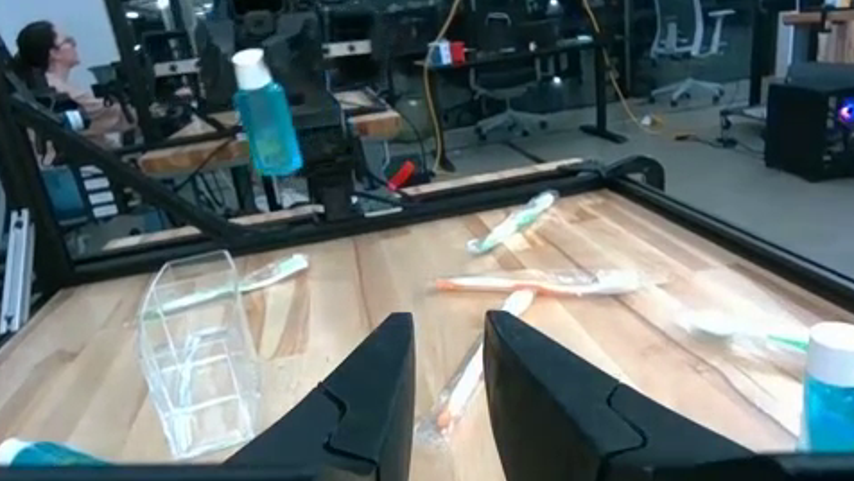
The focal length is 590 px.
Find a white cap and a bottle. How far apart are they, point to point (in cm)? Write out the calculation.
White cap: at (840, 349), depth ≈ 24.3 cm
Bottle: at (835, 393), depth ≈ 24.7 cm
Offset in the image plane ≈ 2.0 cm
Depth offset = 24.7 - 24.3 = 0.4 cm
Straight-line distance = √(offset in the image plane² + depth offset²) = √(2.0² + 0.4²) = 2.0 cm
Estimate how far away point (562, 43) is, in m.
4.231
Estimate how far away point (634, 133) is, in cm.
440.3
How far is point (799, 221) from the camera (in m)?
2.594
